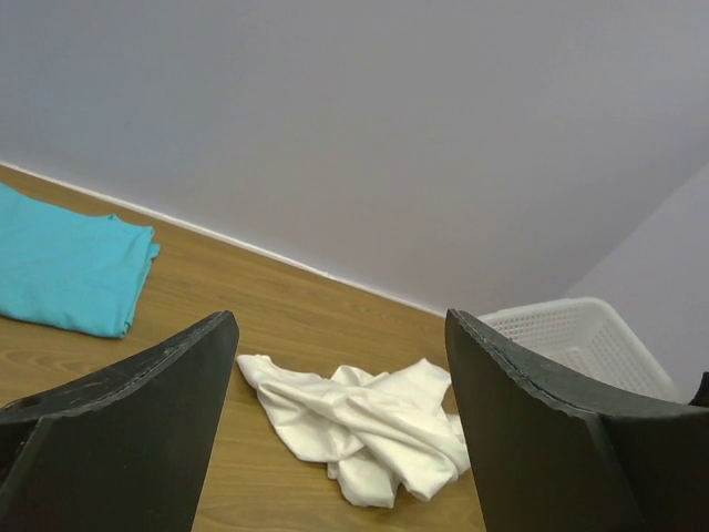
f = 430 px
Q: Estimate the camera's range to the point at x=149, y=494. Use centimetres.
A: 8.7 cm
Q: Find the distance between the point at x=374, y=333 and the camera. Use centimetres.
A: 81.1 cm
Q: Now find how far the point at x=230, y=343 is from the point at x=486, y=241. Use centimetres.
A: 82.2 cm
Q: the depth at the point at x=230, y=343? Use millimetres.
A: 144 mm
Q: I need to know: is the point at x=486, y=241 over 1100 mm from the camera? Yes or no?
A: no
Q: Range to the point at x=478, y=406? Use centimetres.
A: 11.2 cm
